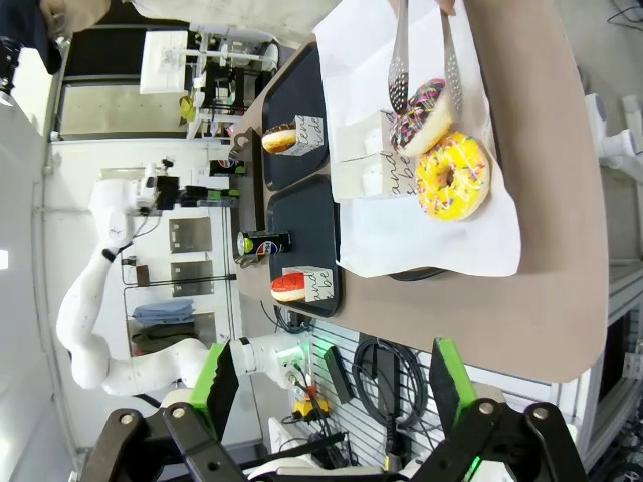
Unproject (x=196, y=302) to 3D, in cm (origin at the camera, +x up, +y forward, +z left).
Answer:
(-55.6, 387.9, 132.2)

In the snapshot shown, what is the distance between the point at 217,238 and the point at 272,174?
3.38m

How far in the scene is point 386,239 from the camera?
437mm

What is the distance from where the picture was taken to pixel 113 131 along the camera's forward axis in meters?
3.77

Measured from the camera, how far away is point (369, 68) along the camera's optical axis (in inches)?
16.40

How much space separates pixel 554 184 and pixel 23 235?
4141 mm

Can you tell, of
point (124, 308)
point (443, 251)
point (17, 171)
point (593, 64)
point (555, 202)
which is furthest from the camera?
point (124, 308)

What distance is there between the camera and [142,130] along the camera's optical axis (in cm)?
388.9

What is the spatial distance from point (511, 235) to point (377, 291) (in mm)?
261

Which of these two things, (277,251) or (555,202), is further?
(277,251)

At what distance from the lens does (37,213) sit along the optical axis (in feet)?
10.60

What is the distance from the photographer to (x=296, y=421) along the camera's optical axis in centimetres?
95.1

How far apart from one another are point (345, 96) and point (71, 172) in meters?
4.24

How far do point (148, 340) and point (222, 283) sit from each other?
1.07 m

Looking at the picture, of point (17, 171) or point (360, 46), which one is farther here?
point (17, 171)

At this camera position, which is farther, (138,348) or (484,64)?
(138,348)

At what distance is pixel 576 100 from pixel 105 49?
5.14 meters

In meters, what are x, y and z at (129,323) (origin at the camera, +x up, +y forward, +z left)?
(-0.783, 3.616, 2.050)

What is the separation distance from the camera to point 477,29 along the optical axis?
30.0cm

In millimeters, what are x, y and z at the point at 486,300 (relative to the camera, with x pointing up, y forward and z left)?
(-49, 345, -174)

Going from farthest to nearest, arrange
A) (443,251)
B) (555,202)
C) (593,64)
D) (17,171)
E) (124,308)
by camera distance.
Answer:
(124,308)
(17,171)
(593,64)
(443,251)
(555,202)

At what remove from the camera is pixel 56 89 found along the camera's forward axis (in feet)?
11.31

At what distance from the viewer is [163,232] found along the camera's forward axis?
12.492 feet
